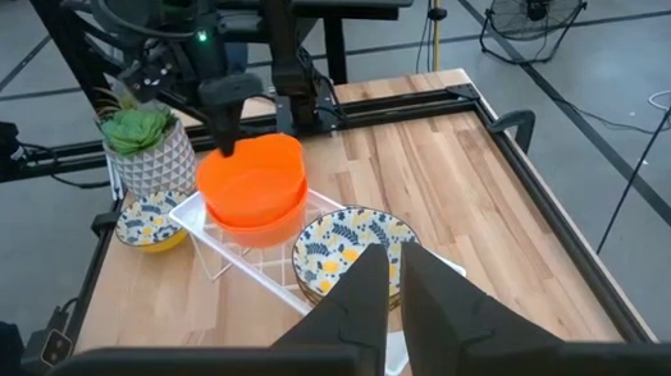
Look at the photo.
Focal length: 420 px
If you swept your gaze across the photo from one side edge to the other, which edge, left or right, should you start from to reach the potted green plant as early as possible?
Left

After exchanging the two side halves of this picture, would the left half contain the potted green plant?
No

